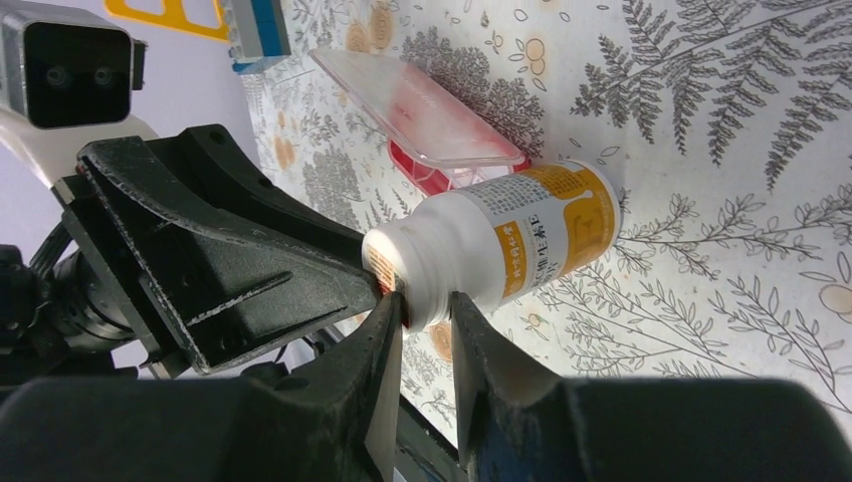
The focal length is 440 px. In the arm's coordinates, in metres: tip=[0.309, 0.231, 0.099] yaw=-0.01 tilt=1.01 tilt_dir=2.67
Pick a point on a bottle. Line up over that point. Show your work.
Bottle: pixel (501, 233)
Where the gripper would land: (427, 299)
Gap right in the image ~ 0.002 m
Gap up in the image ~ 0.017 m
Image right, in the arm's axes = (cos(yaw), sin(yaw)) = (cos(-0.01), sin(-0.01)) = (1.000, -0.010)
Image up, in the arm's axes = (-sin(yaw), cos(yaw)) = (0.010, 1.000)
Move = gap right * image right + gap up * image up = 0.002 * (1.000, -0.010) + 0.017 * (0.010, 1.000) = (0.002, 0.017) m
New position = tip + move = (0.309, 0.231) + (0.002, 0.017) = (0.311, 0.248) m
Length of the move = sqrt(0.002**2 + 0.017**2) = 0.017 m
Lined up to begin with (within 0.02 m)? 0.017 < 0.02, so yes
